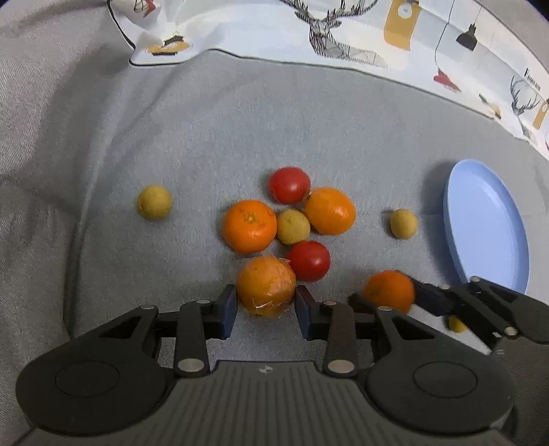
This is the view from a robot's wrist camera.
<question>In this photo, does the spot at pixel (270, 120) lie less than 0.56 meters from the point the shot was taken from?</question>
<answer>yep</answer>
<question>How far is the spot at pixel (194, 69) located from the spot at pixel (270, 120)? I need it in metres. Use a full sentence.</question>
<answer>Between the spot at pixel (194, 69) and the spot at pixel (270, 120), the distance is 0.111 meters.</answer>
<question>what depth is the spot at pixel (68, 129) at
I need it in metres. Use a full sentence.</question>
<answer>The distance between the camera and the spot at pixel (68, 129) comes out to 0.137 meters.</answer>
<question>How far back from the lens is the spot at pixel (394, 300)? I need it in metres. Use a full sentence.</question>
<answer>In this image, the depth of the spot at pixel (394, 300) is roughly 0.153 meters.</answer>
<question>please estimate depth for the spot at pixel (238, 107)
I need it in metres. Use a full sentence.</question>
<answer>The distance from the camera to the spot at pixel (238, 107) is 0.233 meters.</answer>
